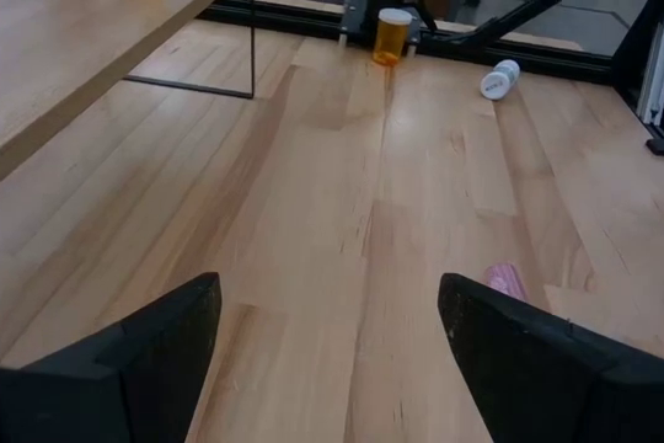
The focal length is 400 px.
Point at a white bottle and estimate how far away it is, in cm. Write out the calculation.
Location: (499, 80)
Edge pixels: (484, 96), (516, 64)
Size in pixels = √((516 - 484)² + (96 - 64)²) = 45 px
Real size ≈ 6.2 cm
Depth = focal length · real size / size in pixels = 400 · 6.2 / 45 = 55.1 cm
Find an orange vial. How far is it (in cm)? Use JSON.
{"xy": [392, 17], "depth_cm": 57.1}
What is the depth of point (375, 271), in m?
0.310
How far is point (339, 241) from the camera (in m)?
0.328
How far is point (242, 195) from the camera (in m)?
0.359
